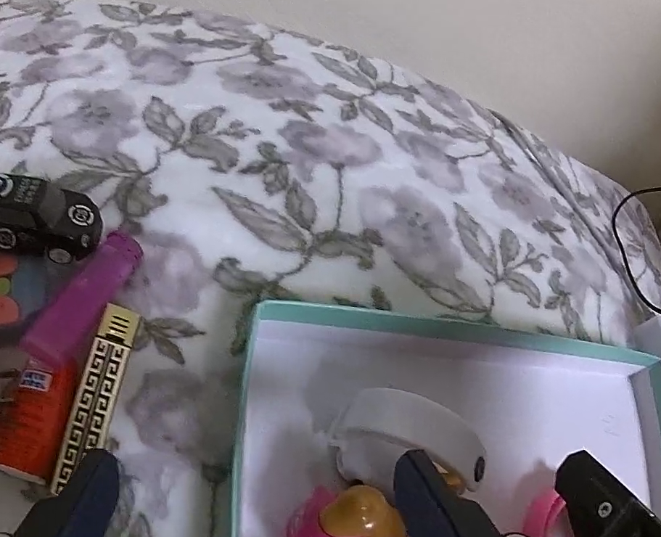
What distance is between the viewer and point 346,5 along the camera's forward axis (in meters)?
0.36

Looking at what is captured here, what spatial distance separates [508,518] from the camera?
7.22 inches

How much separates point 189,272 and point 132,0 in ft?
1.11

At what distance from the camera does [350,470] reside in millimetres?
166

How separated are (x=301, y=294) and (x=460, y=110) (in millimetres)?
274

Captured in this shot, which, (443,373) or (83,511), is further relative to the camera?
(443,373)

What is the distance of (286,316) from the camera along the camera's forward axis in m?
0.18

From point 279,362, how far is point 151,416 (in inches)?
2.36

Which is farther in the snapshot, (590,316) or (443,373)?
(590,316)

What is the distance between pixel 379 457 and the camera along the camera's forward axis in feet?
0.52

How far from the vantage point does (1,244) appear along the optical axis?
0.503 ft

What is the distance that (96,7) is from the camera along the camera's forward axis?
338mm

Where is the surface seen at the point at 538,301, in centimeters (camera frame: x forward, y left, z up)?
(27.7, -14.1, -1.7)

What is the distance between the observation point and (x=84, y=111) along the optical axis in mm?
248

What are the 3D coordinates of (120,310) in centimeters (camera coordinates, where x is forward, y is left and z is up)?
(16.4, 8.4, -1.6)

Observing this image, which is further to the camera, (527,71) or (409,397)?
(527,71)

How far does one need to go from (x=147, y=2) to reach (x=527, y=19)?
361 mm

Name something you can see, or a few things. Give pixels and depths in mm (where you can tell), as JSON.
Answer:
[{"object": "gold patterned bar", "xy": [96, 400], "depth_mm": 141}, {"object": "white band", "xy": [407, 422]}, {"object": "black toy car", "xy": [24, 215], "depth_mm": 150}, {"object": "purple tube", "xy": [82, 306], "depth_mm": 154}, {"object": "teal-rimmed white box", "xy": [245, 422]}, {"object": "orange pack", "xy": [35, 422], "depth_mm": 128}]
